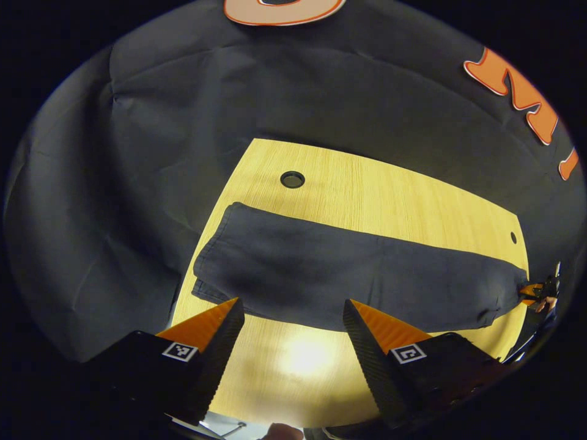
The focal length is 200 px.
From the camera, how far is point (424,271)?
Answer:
11.7 inches
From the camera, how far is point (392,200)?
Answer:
15.0 inches
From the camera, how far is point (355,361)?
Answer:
8.4 inches
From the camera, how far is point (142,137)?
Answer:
14.6 inches
